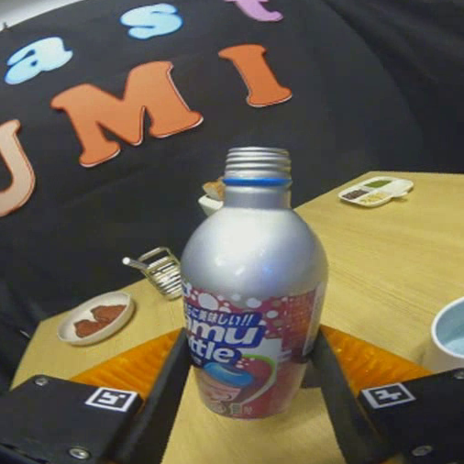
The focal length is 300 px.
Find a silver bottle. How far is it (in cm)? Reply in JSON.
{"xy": [253, 289], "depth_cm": 10.3}
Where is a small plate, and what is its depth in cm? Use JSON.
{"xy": [95, 318], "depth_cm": 56.5}
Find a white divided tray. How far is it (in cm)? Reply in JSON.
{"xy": [374, 191], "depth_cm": 57.9}
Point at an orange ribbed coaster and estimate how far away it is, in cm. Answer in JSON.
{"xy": [137, 362], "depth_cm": 10.4}
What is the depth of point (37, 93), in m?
0.58
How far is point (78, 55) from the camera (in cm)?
57.9
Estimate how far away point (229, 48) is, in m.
0.65
